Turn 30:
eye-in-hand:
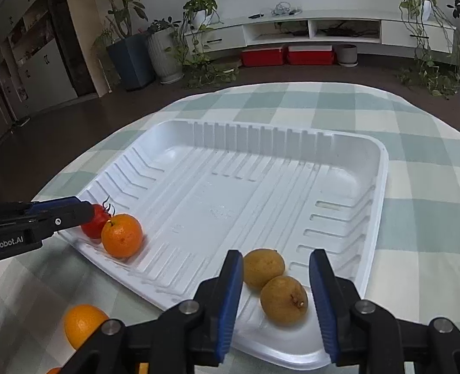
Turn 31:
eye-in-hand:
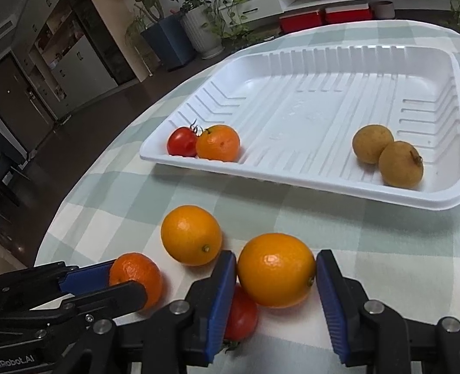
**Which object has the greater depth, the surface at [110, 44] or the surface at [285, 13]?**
surface at [110, 44]

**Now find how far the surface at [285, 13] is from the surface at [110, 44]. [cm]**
211.2

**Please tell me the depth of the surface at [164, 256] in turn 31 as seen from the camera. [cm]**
19.1

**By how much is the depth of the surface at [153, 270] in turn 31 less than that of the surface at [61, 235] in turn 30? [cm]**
5.3

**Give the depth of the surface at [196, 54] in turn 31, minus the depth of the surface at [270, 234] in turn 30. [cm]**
224.6

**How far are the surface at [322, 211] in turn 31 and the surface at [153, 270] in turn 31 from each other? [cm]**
11.3

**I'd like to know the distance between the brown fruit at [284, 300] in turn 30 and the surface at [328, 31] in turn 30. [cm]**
208.4

